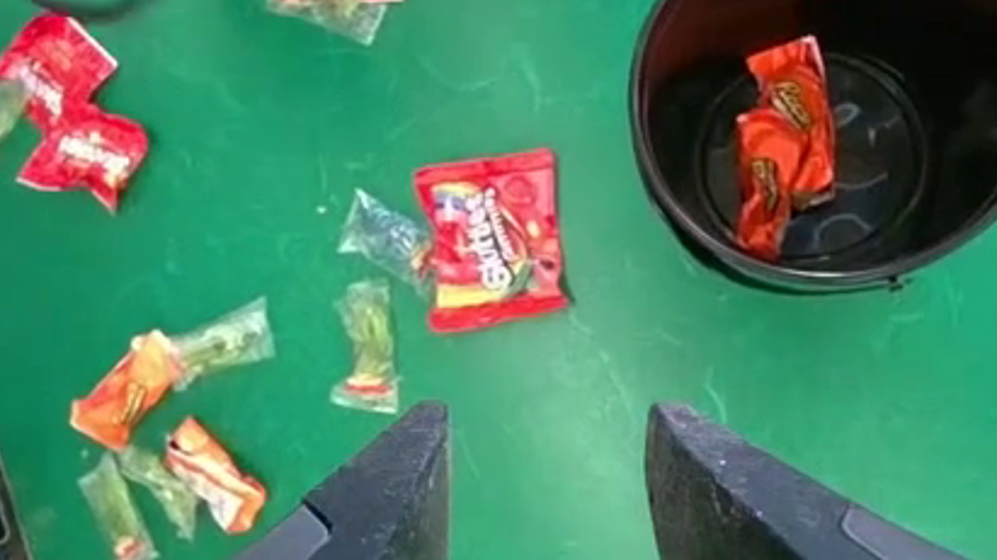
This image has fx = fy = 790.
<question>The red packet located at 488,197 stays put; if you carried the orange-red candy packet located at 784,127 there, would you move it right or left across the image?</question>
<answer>left</answer>
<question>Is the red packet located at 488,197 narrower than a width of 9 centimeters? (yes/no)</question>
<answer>yes</answer>
